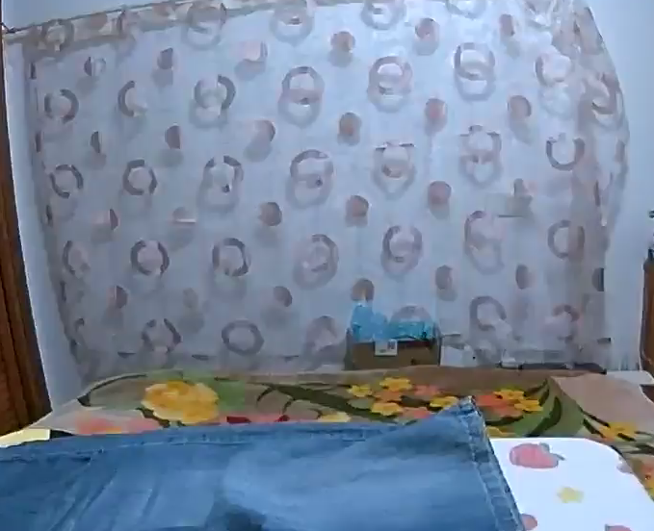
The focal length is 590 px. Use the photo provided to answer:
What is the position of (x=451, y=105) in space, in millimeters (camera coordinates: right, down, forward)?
(451, -607, 2132)

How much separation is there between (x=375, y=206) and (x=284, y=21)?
788 mm

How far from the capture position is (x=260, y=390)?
1.387m

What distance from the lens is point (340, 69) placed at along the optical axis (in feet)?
7.079

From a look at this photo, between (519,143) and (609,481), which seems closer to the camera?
(609,481)

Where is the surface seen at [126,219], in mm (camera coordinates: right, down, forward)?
(-760, -203, 2239)

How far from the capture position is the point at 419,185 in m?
2.171

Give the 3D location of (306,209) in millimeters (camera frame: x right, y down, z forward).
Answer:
(-71, -209, 2205)

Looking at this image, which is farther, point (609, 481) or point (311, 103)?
point (311, 103)

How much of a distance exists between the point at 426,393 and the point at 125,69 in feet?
5.569

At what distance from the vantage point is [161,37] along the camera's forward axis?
85.72 inches

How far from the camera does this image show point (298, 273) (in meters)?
2.222

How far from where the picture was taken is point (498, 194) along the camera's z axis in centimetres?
212.6

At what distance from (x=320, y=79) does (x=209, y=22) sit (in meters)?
0.482

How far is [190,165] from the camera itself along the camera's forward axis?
221.2 cm

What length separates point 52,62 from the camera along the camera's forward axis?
86.49 inches

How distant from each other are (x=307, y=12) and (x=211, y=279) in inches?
43.16

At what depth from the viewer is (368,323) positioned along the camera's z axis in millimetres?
2152

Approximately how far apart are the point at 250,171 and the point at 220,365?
74.8 cm

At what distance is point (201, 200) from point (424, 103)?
891mm

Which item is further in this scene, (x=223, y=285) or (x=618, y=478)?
(x=223, y=285)
